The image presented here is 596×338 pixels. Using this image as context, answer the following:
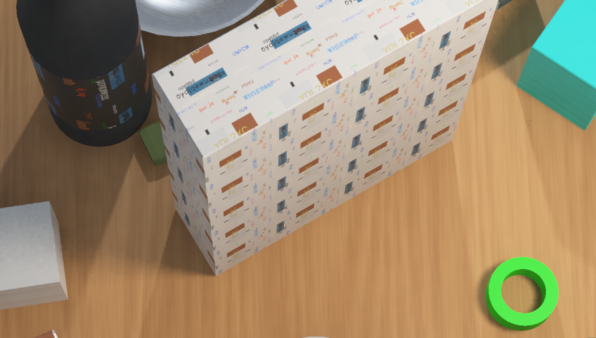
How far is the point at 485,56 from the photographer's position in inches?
54.46

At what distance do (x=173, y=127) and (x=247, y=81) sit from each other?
6.5 centimetres

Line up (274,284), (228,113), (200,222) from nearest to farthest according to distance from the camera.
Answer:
(228,113) < (200,222) < (274,284)

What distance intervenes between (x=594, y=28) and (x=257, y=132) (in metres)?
0.34

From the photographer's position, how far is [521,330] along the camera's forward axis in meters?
1.32

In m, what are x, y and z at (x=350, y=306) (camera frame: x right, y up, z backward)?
(0.037, -0.098, -1.329)

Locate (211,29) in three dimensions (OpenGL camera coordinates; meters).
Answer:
(-0.062, 0.099, -1.334)

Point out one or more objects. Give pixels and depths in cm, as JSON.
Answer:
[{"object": "box", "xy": [310, 111], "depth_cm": 108.5}]

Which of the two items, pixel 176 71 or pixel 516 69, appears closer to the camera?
pixel 176 71

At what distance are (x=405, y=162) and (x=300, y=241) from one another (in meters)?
0.10

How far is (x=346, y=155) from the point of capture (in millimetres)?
1228

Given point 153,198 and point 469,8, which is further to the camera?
point 153,198

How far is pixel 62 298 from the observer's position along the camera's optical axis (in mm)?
1319

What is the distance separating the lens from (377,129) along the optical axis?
3.980ft

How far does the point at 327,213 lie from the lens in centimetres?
134.8

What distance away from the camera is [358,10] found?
1.07m

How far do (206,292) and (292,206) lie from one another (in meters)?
0.10

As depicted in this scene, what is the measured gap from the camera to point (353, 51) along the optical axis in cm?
106.8
